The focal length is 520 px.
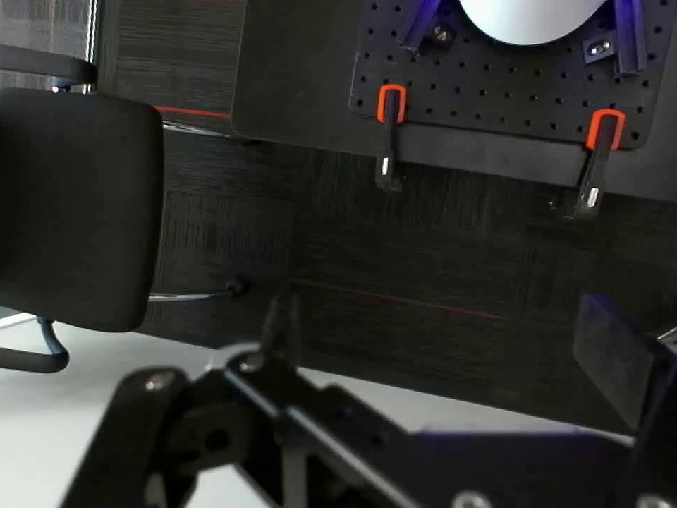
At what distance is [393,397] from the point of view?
4.352 feet

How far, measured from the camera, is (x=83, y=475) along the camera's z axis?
8.3 centimetres

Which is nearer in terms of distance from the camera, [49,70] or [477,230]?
[49,70]

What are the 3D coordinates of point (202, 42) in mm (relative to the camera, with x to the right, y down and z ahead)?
(-386, -597, 1466)

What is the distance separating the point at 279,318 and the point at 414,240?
1256 mm

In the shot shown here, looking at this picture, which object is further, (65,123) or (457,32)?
(65,123)

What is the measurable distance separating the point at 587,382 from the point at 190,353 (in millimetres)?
1038

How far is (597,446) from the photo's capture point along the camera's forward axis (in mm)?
92

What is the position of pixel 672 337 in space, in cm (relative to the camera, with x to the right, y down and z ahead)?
(76.7, 19.2, 118.8)

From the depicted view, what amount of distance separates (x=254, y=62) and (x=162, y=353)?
0.974 m

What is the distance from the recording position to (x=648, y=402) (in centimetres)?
11.0

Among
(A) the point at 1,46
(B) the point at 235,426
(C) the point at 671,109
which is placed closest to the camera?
(B) the point at 235,426

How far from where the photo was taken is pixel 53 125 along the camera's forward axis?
1.022 metres

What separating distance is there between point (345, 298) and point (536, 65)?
980 millimetres

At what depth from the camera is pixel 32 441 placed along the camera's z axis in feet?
2.781

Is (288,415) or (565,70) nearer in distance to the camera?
(288,415)

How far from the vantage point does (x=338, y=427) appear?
0.087 m

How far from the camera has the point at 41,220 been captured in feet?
3.424

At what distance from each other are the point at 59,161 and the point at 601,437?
1128 millimetres

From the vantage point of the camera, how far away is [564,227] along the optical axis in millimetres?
1289

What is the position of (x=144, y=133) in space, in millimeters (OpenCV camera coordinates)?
(-375, -233, 1003)

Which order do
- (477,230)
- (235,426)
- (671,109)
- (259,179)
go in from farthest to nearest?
(259,179)
(477,230)
(671,109)
(235,426)

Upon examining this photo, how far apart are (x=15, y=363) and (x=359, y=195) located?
0.870 metres
